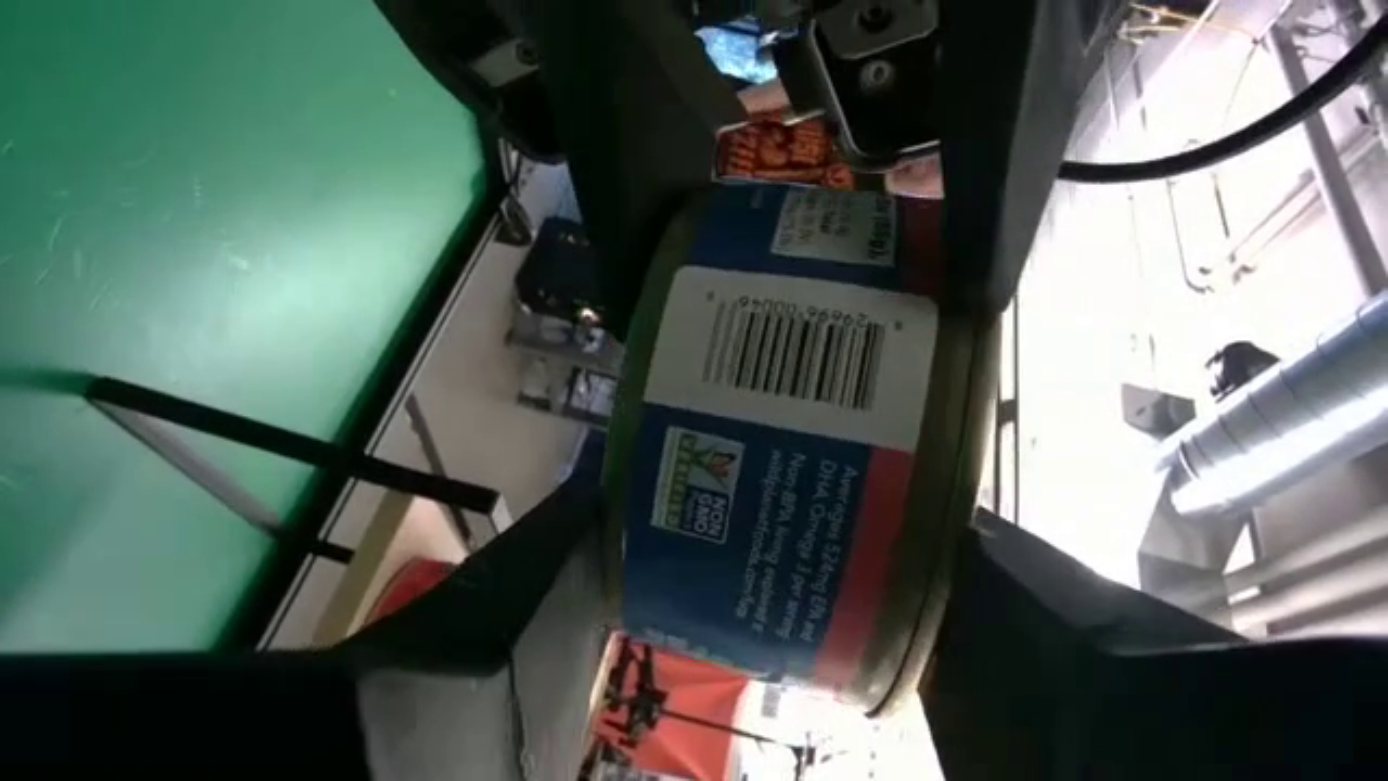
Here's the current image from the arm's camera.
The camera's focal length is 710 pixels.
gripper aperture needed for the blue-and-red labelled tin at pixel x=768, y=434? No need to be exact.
4 cm.

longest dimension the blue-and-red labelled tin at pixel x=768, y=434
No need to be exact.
7 cm.

